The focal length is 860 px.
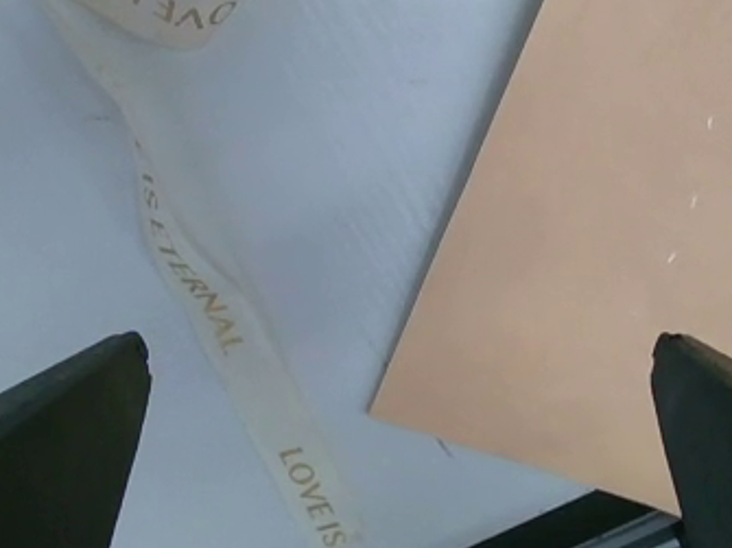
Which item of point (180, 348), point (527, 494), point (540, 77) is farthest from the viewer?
point (527, 494)

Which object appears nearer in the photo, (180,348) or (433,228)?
(433,228)

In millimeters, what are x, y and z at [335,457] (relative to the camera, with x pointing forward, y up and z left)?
(326, -69, 11)

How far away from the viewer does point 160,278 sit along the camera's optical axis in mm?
296

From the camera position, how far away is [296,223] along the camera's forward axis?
0.29 meters

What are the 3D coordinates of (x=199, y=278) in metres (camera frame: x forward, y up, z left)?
(0.294, -0.001, 0.056)

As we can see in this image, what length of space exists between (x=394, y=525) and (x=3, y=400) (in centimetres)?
25.0

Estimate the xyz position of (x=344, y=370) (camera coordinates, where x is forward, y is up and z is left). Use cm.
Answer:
(31.0, -3.4, 0.7)

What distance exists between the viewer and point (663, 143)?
27.1cm

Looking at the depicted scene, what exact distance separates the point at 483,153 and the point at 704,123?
7.1cm

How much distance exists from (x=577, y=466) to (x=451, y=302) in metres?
0.09

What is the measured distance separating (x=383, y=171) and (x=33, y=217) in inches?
4.60

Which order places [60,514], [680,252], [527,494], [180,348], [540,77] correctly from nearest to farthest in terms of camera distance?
[60,514] < [540,77] < [680,252] < [180,348] < [527,494]

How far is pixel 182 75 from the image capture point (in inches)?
10.48

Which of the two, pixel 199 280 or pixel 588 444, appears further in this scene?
pixel 588 444

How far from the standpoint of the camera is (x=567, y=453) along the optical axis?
0.32m

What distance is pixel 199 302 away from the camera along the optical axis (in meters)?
0.30

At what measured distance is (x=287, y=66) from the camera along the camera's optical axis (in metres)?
0.27

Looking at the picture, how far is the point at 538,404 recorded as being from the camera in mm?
314

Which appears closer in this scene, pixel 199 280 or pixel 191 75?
pixel 191 75

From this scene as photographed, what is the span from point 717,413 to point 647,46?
173mm

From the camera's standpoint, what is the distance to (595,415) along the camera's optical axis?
1.034 ft
